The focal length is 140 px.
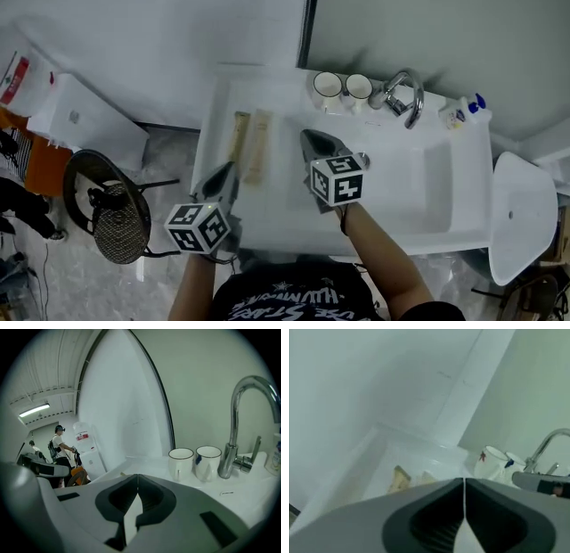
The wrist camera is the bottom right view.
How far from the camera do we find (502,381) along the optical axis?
494 mm

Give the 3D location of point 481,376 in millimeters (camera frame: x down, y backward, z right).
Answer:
(-185, -357, 144)

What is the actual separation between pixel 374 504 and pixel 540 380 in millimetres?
729

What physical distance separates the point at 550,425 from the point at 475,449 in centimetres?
43.1

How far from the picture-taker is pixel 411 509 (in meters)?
0.074

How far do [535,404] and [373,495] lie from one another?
0.696 m

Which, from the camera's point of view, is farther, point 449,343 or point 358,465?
point 449,343

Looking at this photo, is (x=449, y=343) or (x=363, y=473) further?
(x=449, y=343)

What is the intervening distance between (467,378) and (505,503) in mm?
367

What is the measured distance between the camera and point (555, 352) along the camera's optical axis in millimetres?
411

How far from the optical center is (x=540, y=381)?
0.477 metres

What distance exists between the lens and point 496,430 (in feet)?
1.902

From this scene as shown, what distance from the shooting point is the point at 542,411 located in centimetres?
53.6

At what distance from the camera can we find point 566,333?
1.182 ft

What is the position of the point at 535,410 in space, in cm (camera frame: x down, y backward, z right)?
(-12.6, -53.6, 49.6)

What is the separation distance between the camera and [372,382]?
0.385m

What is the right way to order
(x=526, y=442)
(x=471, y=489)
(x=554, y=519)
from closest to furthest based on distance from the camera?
(x=554, y=519)
(x=471, y=489)
(x=526, y=442)

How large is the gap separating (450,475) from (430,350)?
13.68 inches

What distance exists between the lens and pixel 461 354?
1.104ft

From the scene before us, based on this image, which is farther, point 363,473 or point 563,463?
point 563,463

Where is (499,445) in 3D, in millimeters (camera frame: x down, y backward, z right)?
(31, -609, 317)

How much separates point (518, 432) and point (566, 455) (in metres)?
0.454

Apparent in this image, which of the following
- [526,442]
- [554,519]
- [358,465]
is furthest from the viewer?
[526,442]
